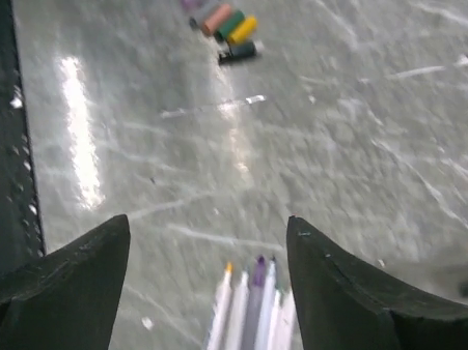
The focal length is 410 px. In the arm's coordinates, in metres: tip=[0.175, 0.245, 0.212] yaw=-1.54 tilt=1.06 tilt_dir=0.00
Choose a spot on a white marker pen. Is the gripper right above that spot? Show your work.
White marker pen: pixel (223, 294)
Where the gripper would land: (201, 241)
Error right in the image ≈ 0.019 m
Error up in the image ≈ -0.044 m
Image right, in the arm's axes = (cos(yaw), sin(yaw)) = (cos(-1.54), sin(-1.54)) = (0.031, -1.000)
Image up, in the arm's axes = (-sin(yaw), cos(yaw)) = (1.000, 0.031)
Move = error right × image right + error up × image up = 0.019 × (0.031, -1.000) + (-0.044) × (1.000, 0.031) = (-0.043, -0.020) m
Goal = tip + move = (0.175, 0.245) + (-0.043, -0.020) = (0.132, 0.225) m
Length of the move = √((-0.043)² + (-0.020)²) = 0.047 m
Lined up (within 0.02 m)? 0.047 ≥ 0.02, so no
